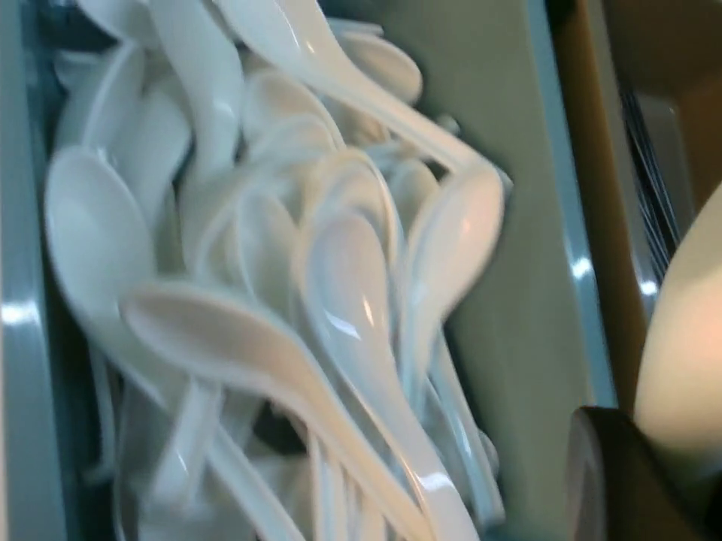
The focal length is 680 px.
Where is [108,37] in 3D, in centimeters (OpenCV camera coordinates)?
(-8.8, -8.1, 24.4)

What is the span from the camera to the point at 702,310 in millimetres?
93

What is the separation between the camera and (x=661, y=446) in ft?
0.327

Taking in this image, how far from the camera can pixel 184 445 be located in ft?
0.687

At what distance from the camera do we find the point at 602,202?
28.7 centimetres

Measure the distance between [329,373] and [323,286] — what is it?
0.029m

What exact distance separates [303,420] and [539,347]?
0.108 meters

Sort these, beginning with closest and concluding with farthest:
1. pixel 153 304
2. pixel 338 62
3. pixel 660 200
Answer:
pixel 153 304, pixel 338 62, pixel 660 200

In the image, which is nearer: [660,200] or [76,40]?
[76,40]

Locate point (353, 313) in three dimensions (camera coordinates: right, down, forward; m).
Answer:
(-0.003, 0.015, 0.233)

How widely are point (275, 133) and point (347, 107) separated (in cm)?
3.5

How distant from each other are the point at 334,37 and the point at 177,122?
68 mm

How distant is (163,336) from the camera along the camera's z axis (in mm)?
207

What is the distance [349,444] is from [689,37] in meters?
0.338

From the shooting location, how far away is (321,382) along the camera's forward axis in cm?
22.3

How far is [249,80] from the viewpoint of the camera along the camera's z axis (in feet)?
0.800

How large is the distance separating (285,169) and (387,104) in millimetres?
51

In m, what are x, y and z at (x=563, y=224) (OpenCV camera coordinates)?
(0.081, -0.019, 0.270)

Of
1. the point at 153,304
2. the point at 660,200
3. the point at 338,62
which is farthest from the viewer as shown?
the point at 660,200

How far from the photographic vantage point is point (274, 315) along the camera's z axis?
0.710 feet

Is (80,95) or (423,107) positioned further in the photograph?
(423,107)

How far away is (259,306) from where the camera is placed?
0.703ft
